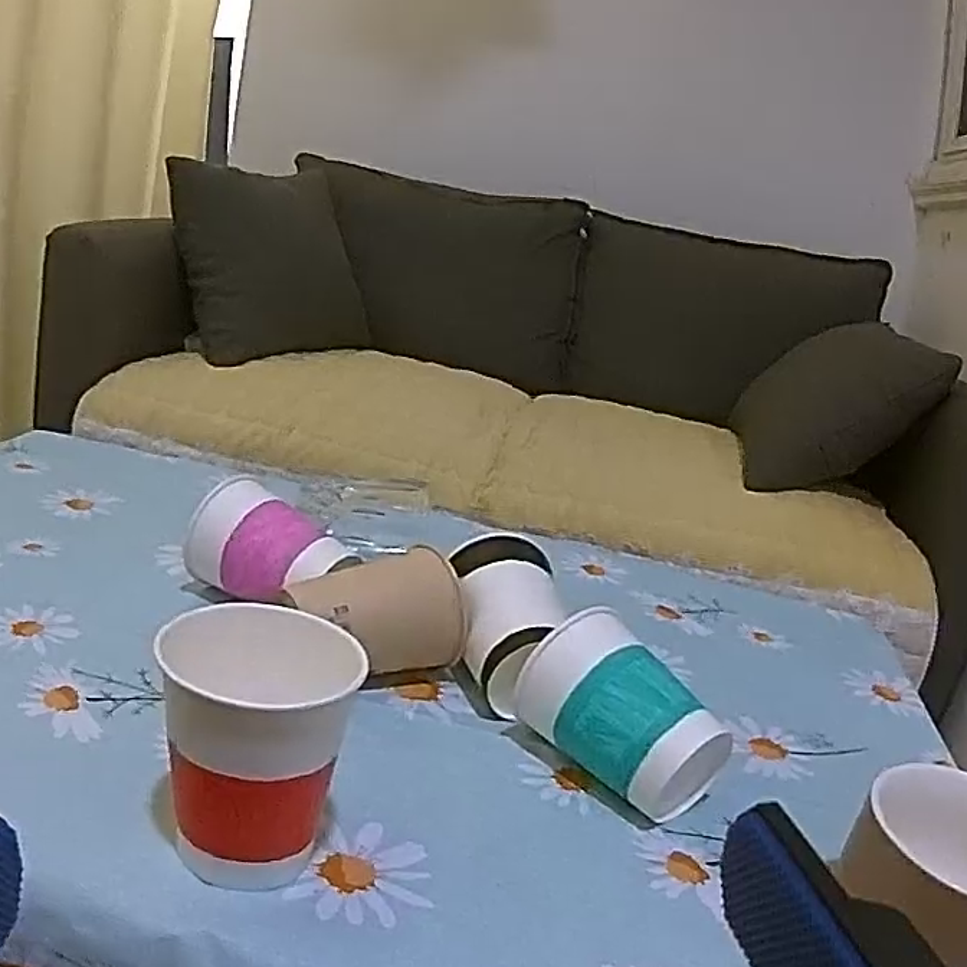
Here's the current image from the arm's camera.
the brown cup at pixel x=393, y=603 vs the red-banded paper cup at pixel x=258, y=682 farther: The brown cup.
width of the red-banded paper cup at pixel x=258, y=682 in scene: 5.8cm.
the red-banded paper cup at pixel x=258, y=682 longest visible dimension: 10.8cm.
depth reading for the beige mug at pixel x=946, y=882: 25.2cm.
